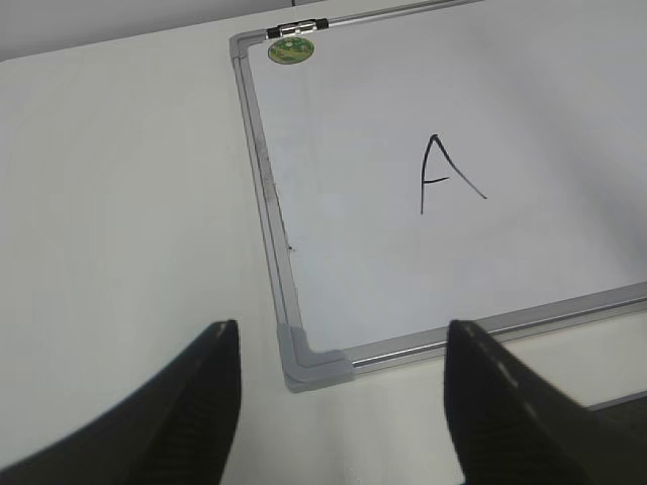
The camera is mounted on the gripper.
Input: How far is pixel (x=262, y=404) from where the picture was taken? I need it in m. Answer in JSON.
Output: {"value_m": 0.34}
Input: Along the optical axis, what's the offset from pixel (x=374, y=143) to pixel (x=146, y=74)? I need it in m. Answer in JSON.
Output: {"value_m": 0.10}
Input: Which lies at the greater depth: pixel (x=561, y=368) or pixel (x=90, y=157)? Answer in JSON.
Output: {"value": "pixel (x=90, y=157)"}
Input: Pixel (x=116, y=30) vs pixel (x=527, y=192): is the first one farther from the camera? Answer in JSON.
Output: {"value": true}
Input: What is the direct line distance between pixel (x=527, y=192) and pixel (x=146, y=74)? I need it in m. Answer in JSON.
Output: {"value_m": 0.43}
